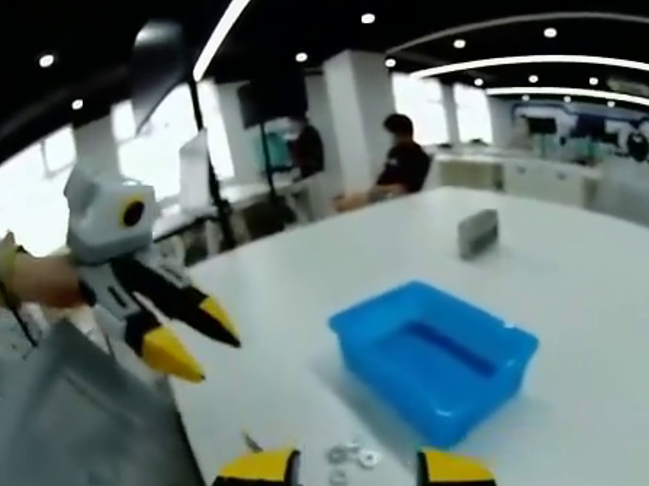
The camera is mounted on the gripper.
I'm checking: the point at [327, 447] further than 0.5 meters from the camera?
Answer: No.
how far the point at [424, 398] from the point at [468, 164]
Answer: 3.340 meters.
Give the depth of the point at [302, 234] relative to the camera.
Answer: 0.835 meters.
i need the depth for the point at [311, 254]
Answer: 0.663 meters.
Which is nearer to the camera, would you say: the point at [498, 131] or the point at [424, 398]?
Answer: The point at [424, 398].
